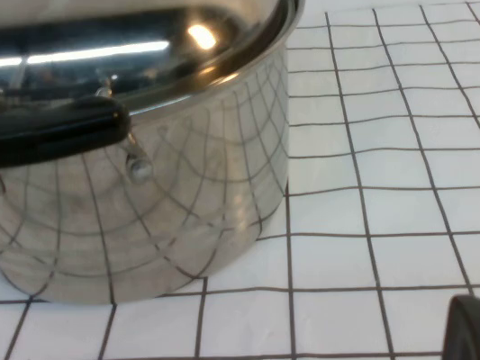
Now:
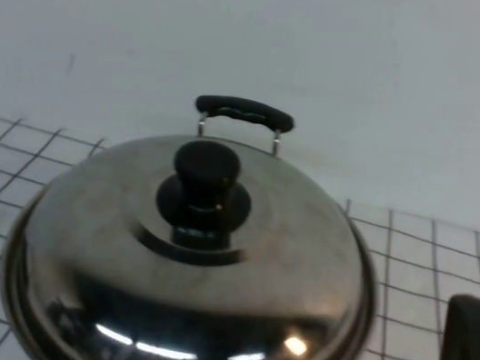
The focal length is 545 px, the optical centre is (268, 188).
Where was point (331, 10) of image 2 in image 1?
out of view
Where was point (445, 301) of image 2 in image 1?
[416, 63]
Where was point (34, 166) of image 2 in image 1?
out of view
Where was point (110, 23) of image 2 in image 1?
out of view
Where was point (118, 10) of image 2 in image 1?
out of view
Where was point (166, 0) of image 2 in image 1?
out of view
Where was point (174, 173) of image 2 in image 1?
out of view
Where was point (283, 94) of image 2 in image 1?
out of view
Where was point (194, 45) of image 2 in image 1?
out of view
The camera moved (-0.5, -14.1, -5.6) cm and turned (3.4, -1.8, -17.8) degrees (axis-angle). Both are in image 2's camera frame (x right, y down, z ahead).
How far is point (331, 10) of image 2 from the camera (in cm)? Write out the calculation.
Same point in image 1: out of view, so can't triangulate
Depth by eye ≈ 46.8 cm
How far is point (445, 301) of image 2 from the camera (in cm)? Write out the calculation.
Same point in image 1: (416, 63)
Lens distortion: small
With the camera's turn undone = (416, 63) rotated by (-3.4, 1.8, 17.8) degrees = (459, 149)
Parallax in y = 149 − 301 = -152 px
Pixels from centre = 149 − 188 = -39 px
Depth = (focal length × move down − pixels from centre × move ahead) / parallax = (545 × (-14.1) − (-39) × (-5.6)) / (-152) = (-7684.5 − 218.4) / (-152) = -7902.9 / (-152) = 52.0 cm
